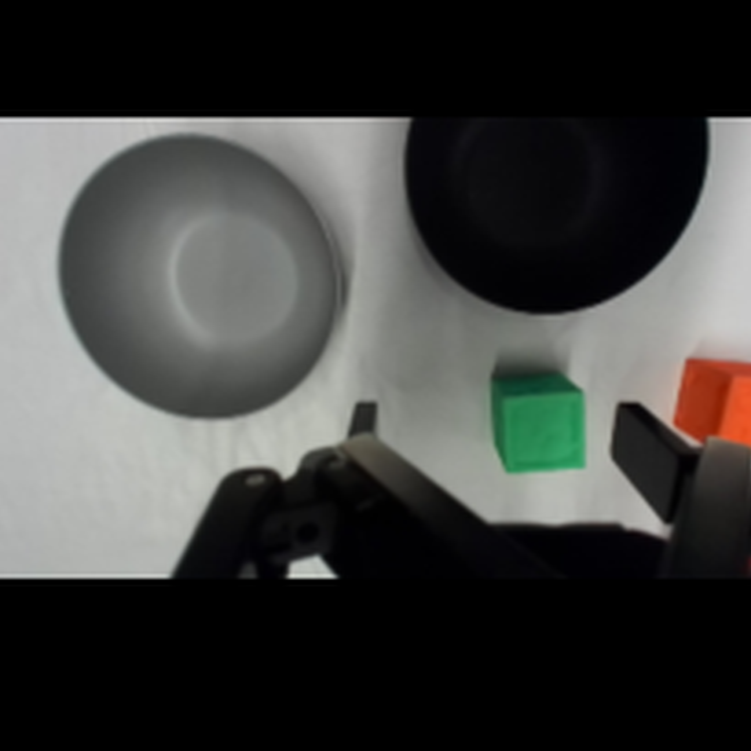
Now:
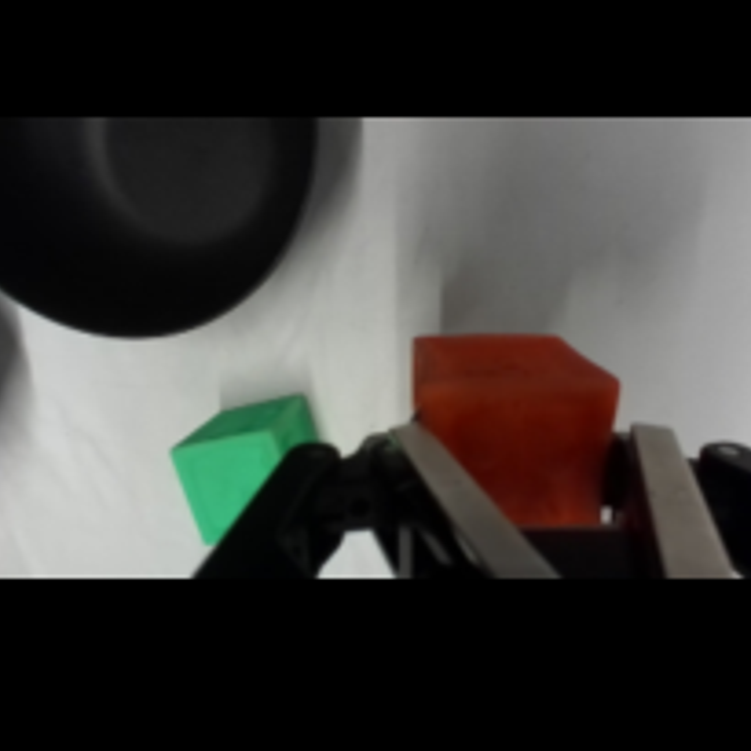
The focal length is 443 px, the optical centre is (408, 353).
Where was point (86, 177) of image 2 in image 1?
[450, 188]
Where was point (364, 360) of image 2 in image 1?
[612, 353]
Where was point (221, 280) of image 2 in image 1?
[552, 280]
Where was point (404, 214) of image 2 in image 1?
hidden
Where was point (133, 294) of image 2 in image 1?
[495, 282]
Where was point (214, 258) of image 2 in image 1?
[531, 262]
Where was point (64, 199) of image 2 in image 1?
[441, 203]
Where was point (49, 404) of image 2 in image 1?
[350, 355]
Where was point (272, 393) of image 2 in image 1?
[536, 369]
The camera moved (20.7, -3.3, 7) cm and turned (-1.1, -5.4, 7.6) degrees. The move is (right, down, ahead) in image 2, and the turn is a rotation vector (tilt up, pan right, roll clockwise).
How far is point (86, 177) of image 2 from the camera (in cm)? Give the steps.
In image 1: (450, 188)
Lens distortion: small
With the camera's turn undone = (450, 188) rotated by (1.1, 5.4, -7.6) degrees = (470, 169)
Shift in x = 470 - 86 = 384 px
Pixels from centre = 470 - 408 = 62 px
Depth = (focal length * move right - pixels from centre * move ahead) / shift = (443 * 20.7 - 62 * 7) / 384 = (9170.1 - 434) / 384 = 8736.1 / 384 = 22.8 cm
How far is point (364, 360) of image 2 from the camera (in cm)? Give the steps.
In image 1: (612, 353)
Lens distortion: small
With the camera's turn undone = (612, 353) rotated by (1.1, 5.4, -7.6) degrees = (663, 313)
Shift in x = 663 - 364 = 299 px
Pixels from centre = 663 - 408 = 255 px
Depth = (focal length * move right - pixels from centre * move ahead) / shift = (443 * 20.7 - 255 * 7) / 299 = (9170.1 - 1785) / 299 = 7385.1 / 299 = 24.7 cm
